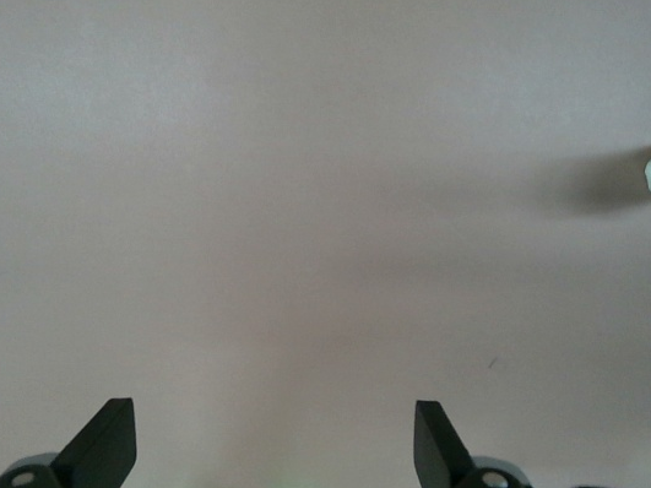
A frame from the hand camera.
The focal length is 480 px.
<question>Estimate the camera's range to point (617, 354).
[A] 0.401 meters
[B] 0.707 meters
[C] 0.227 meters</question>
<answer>B</answer>
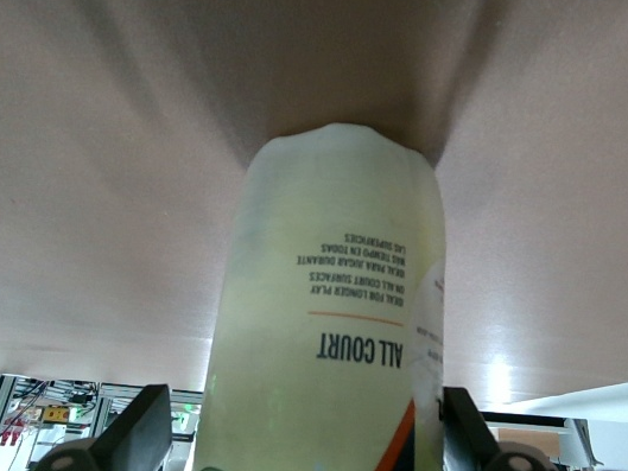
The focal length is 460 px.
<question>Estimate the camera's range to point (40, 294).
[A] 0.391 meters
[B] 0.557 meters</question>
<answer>A</answer>
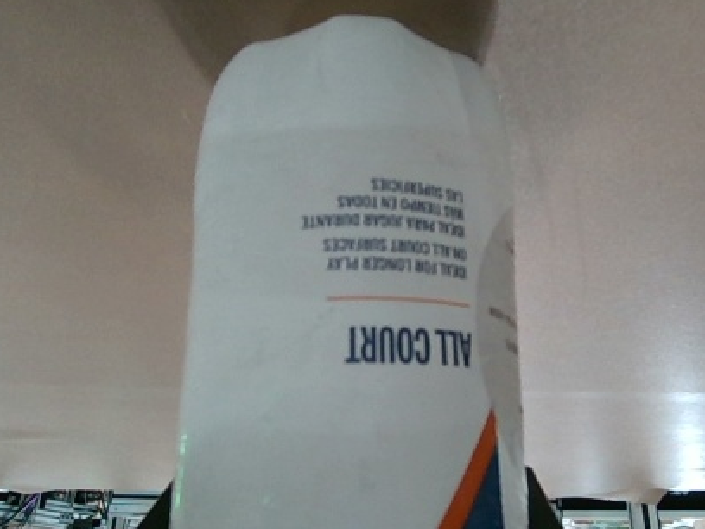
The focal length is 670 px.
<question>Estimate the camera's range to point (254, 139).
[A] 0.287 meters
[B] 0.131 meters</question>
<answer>B</answer>
